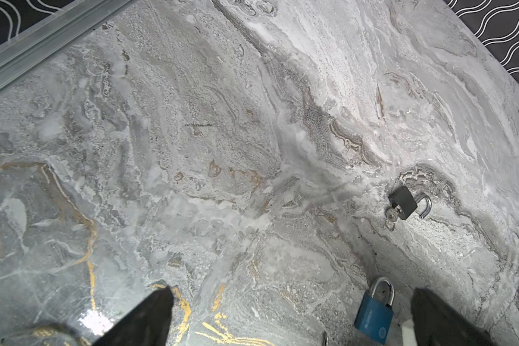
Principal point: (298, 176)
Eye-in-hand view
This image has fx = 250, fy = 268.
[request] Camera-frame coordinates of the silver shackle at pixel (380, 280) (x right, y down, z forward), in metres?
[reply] (0.101, 0.126, 0.290)
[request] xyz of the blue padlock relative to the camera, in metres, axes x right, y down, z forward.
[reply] (0.089, 0.154, 0.272)
